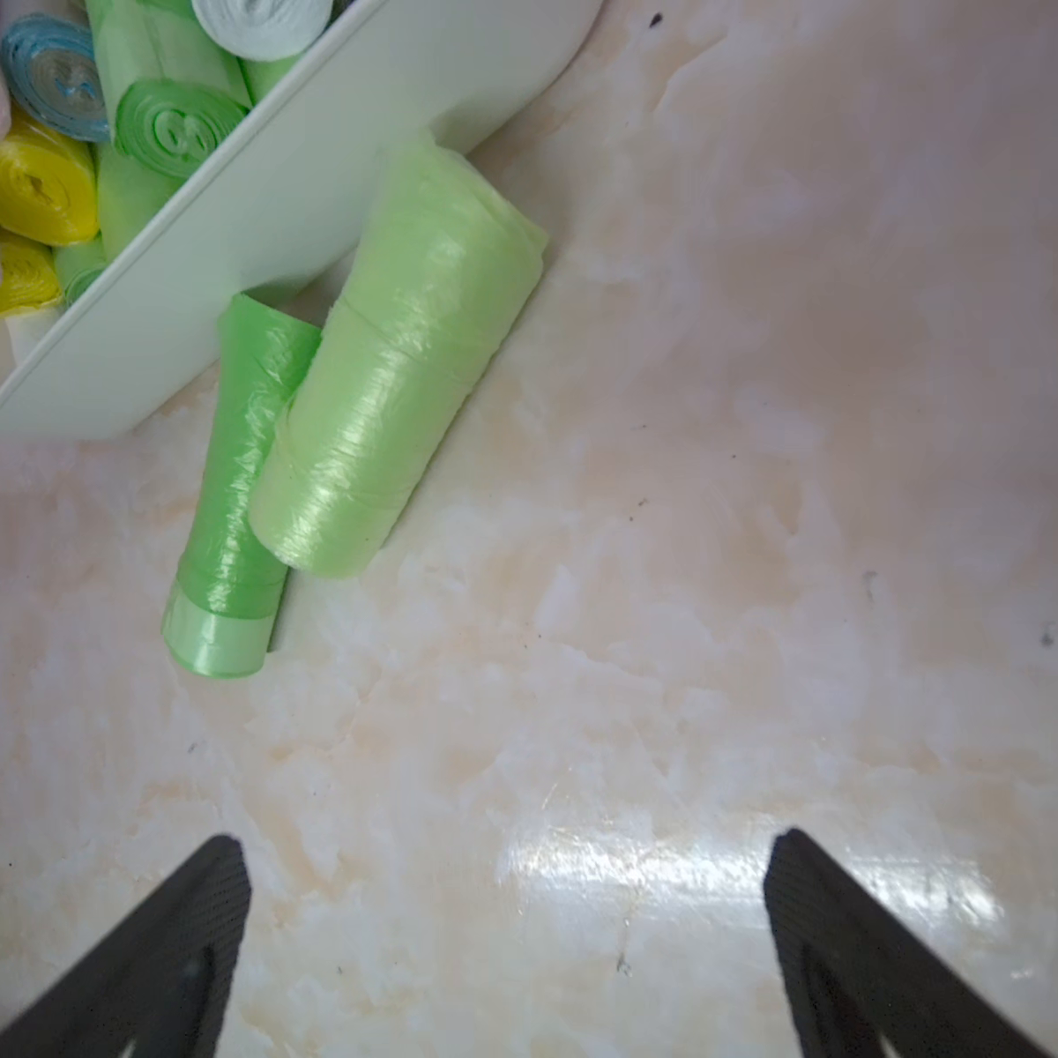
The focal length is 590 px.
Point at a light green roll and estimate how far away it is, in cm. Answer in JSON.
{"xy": [446, 270], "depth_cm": 17.7}
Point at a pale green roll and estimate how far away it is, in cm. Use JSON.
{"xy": [176, 93], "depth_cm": 18.4}
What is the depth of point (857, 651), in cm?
16.6
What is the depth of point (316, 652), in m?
0.271
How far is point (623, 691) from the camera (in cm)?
20.0
